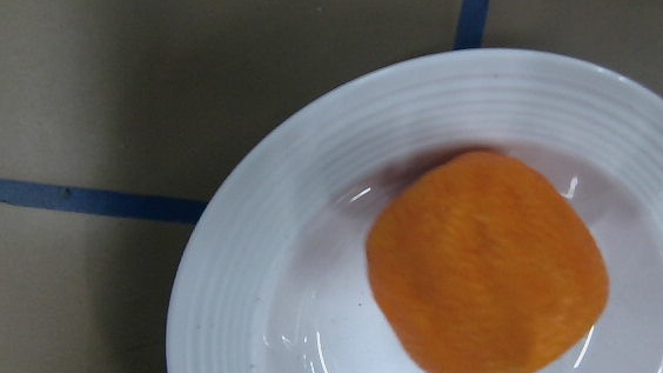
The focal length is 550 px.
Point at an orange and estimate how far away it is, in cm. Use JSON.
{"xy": [489, 279], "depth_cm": 17.0}
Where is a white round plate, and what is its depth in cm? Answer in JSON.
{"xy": [273, 308], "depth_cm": 19.9}
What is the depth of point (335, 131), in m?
0.174
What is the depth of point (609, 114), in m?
0.183
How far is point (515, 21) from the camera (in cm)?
19.9
